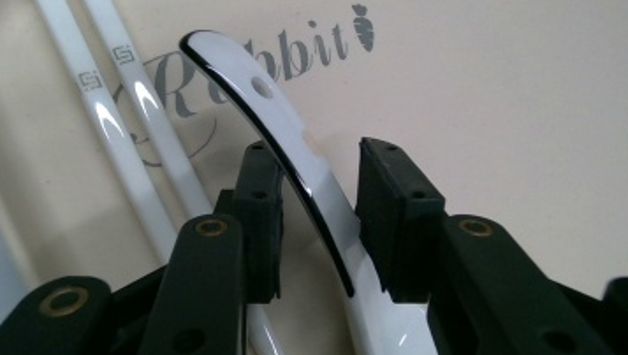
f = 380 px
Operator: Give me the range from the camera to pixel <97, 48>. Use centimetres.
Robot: 10.0 centimetres.
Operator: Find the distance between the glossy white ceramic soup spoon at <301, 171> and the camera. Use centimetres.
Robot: 8.7 centimetres.
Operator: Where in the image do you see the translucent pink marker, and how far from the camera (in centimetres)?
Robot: Not in frame.
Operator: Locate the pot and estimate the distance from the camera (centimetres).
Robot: Not in this picture.
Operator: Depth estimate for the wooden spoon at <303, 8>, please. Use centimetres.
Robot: Not in the image.
